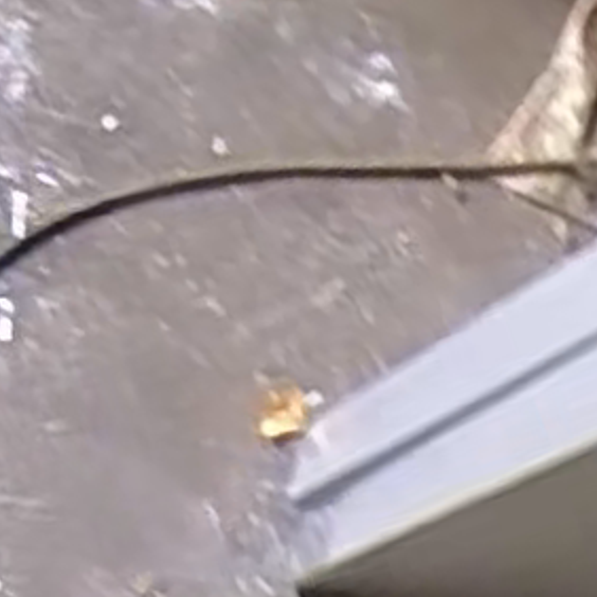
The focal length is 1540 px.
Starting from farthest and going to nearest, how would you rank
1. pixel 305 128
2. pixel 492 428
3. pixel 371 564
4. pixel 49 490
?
pixel 305 128
pixel 49 490
pixel 371 564
pixel 492 428

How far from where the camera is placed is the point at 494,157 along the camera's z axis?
1.687 meters

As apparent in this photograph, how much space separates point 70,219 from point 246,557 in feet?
1.458

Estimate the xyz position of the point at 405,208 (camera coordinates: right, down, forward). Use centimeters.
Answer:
(11.8, -9.9, 170.2)

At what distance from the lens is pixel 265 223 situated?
1.683m

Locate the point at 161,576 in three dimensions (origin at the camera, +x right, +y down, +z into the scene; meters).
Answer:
(-0.131, 0.267, 1.498)

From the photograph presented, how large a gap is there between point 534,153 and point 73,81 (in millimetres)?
533

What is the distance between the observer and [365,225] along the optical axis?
165.9cm

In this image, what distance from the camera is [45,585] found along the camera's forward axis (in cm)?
150.7

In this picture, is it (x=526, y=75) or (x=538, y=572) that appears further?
(x=526, y=75)

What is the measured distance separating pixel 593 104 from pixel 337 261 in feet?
1.147

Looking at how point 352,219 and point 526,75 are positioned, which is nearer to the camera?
point 352,219

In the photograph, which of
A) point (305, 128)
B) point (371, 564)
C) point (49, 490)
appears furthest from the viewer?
point (305, 128)

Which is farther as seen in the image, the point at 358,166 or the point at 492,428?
the point at 358,166

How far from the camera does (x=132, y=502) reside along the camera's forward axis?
154.1cm

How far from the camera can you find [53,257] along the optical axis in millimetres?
1682

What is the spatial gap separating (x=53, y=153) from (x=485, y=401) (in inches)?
28.60

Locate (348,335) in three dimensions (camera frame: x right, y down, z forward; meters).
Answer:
(0.052, 0.039, 1.624)

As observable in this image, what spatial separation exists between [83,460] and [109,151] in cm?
37.2

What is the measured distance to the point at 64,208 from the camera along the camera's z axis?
171.3 centimetres

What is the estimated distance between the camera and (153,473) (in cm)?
155.6

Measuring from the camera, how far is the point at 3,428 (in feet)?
5.229

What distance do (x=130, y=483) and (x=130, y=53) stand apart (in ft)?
1.706
